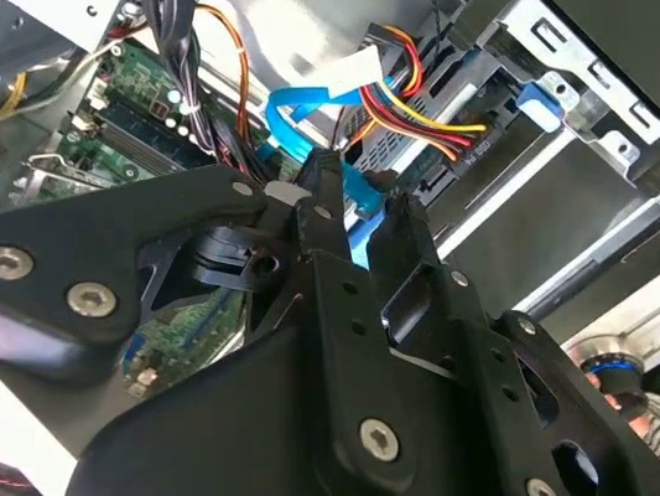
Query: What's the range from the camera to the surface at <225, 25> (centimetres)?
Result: approximately 28.8 cm
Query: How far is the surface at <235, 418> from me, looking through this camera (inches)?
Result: approximately 2.6 in
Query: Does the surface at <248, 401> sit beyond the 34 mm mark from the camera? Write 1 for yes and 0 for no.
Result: 1
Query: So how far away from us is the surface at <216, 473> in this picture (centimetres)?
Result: approximately 5.8 cm
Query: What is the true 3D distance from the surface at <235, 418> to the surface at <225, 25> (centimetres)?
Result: approximately 27.7 cm
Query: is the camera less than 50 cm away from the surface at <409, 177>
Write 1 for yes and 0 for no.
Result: 1
